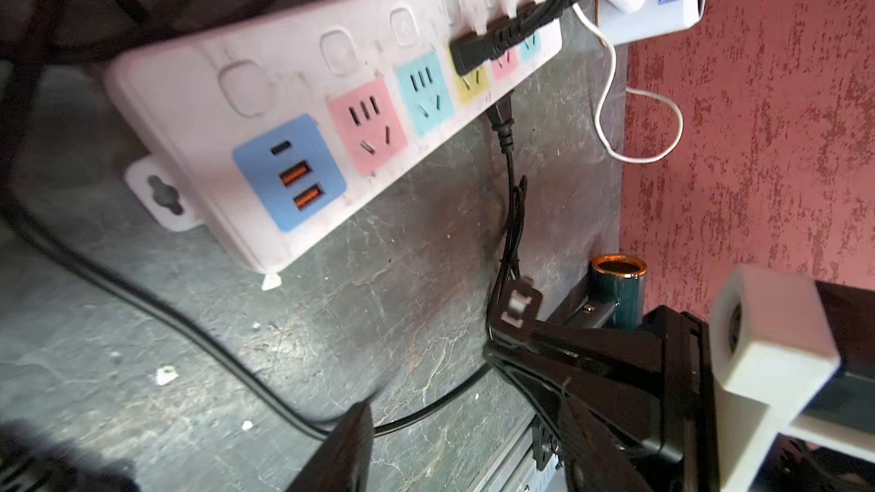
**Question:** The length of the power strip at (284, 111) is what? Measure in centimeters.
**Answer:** 23.5cm

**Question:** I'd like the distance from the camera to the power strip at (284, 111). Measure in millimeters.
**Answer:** 129mm

